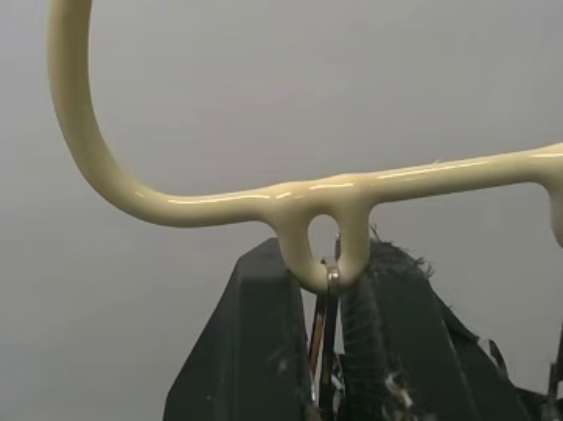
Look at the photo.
Q1. What is the distance between the camera and the point at (280, 224)?
a: 5 cm
b: 9 cm
A1. b

Q2. Estimate the distance that separates the point at (280, 224) and the point at (255, 344). Give it in centimetres. A rough figure will do.
A2. 2 cm

Q3. Give the 3D distance separating the point at (411, 348) and the point at (76, 83).
a: 11 cm
b: 5 cm
c: 49 cm
d: 23 cm
A3. b

Q4. what depth is the point at (246, 291) at
a: 8 cm
b: 5 cm
A4. a

Q5. What is the Euclidean distance between the point at (246, 291) and the point at (296, 331)? Give it in centimetres. A rough figure will do.
A5. 1 cm

Q6. What's the distance to the point at (272, 286) from the camera position?
a: 8 cm
b: 4 cm
c: 6 cm
d: 3 cm
A6. a

